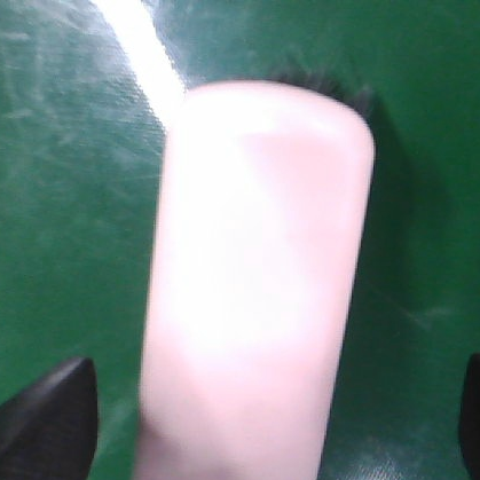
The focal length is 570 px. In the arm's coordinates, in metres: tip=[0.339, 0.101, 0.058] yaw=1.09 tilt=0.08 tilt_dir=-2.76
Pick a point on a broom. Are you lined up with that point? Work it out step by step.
Broom: at (252, 322)
Spot straight below the gripper: (280, 399)
Error right in the picture ≈ -0.005 m
Error up in the picture ≈ 0.022 m
Picture right, in the arm's axes = (cos(yaw), sin(yaw)) = (cos(1.09), sin(1.09)) = (0.462, 0.887)
Picture up, in the arm's axes = (-sin(yaw), cos(yaw)) = (-0.887, 0.462)
Move = error right × picture right + error up × picture up = -0.005 × (0.462, 0.887) + 0.022 × (-0.887, 0.462) = (-0.022, 0.006) m
New position = tip + move = (0.339, 0.101) + (-0.022, 0.006) = (0.317, 0.107) m
Length of the move = √((-0.022)² + 0.006²) = 0.023 m
Lined up (within 0.02 m)? 0.023 ≥ 0.02, so no
